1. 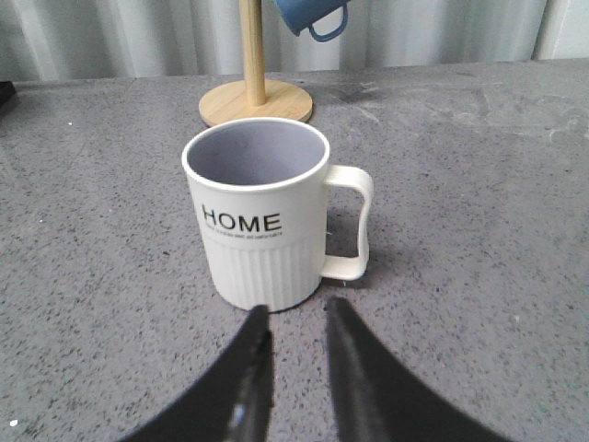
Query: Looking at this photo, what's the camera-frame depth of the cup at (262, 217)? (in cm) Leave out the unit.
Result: 22.3
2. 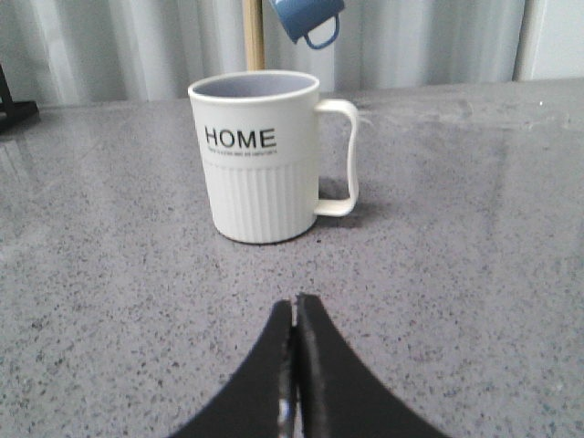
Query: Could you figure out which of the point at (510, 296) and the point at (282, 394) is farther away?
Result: point at (510, 296)
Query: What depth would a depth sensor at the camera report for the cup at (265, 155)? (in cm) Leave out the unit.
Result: 25.5
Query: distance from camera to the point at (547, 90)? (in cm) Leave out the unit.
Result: 59.8
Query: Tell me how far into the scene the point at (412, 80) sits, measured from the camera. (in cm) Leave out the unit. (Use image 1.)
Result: 56.5
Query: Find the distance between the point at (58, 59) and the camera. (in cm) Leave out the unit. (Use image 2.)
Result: 63.1
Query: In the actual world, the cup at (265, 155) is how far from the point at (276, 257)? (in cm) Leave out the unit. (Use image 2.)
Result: 6.5
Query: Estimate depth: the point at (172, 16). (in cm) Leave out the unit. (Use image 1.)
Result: 57.3
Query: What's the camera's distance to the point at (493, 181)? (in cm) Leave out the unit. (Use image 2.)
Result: 36.1
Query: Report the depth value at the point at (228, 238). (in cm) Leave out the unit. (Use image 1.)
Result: 23.7
